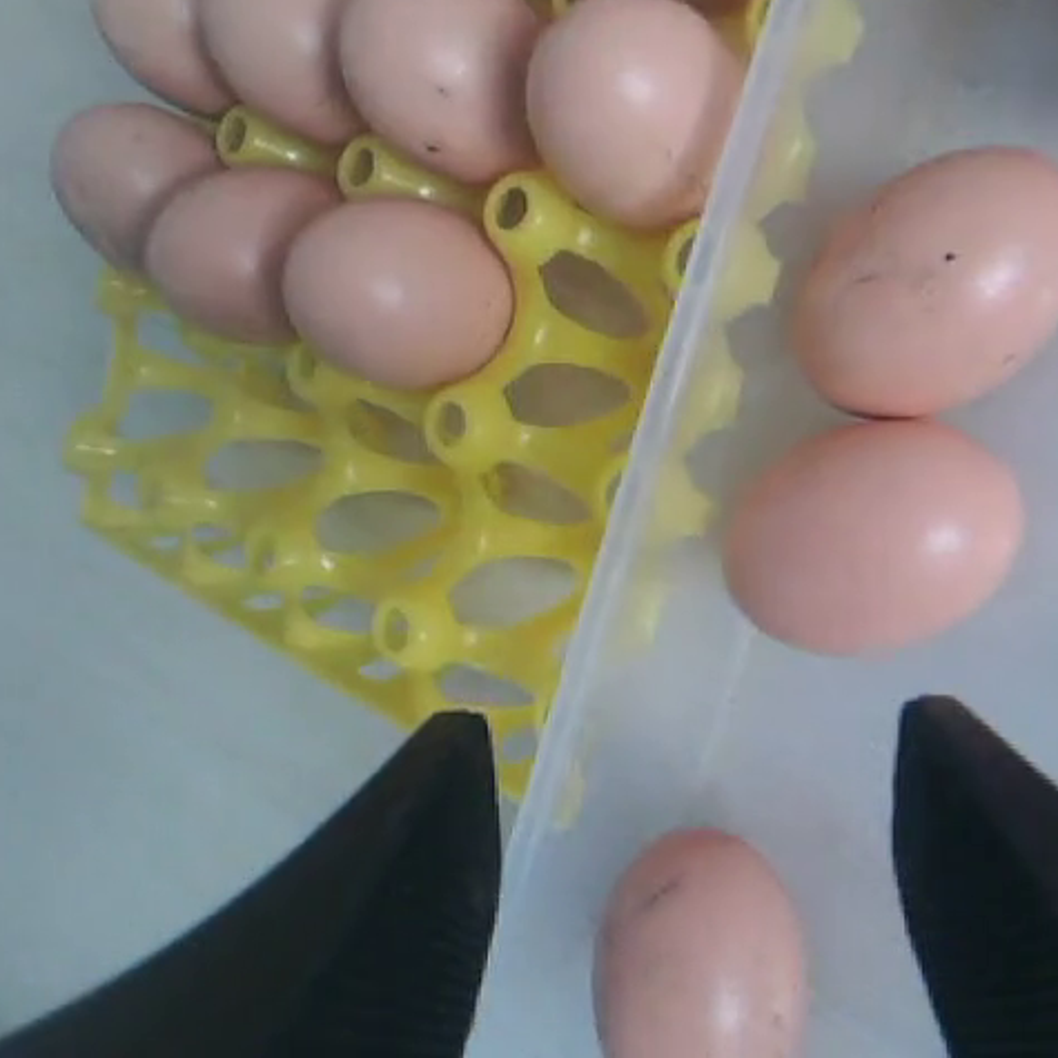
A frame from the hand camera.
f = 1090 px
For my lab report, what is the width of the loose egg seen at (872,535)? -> For the loose egg seen at (872,535), the width is 2.2 inches.
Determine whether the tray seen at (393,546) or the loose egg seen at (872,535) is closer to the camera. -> From the camera's viewpoint, the closer of the tray seen at (393,546) and the loose egg seen at (872,535) is the loose egg.
